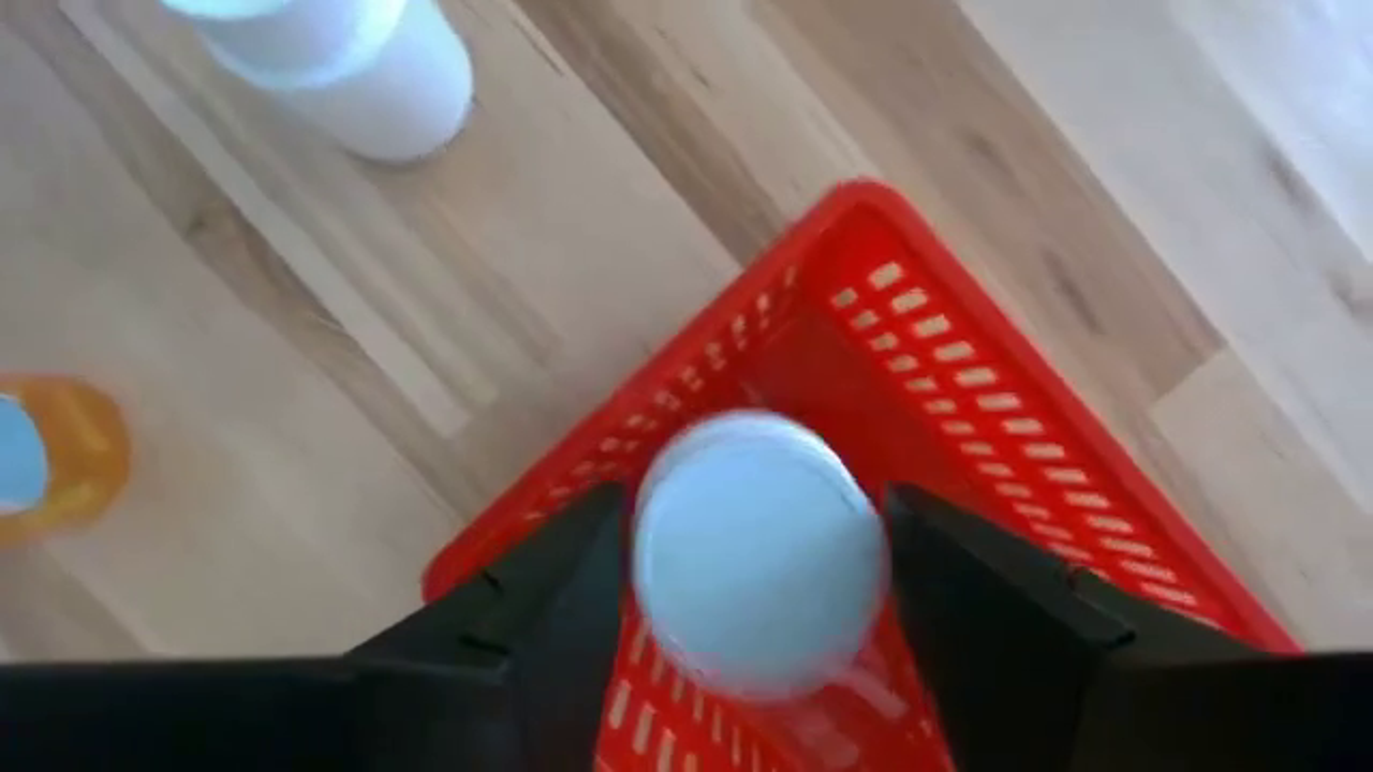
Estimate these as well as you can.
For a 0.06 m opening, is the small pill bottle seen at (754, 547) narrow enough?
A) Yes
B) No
A
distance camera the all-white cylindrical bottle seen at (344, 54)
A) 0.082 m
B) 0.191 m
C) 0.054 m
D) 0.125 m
D
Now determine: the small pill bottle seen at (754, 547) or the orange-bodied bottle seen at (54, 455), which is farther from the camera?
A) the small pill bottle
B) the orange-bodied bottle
B
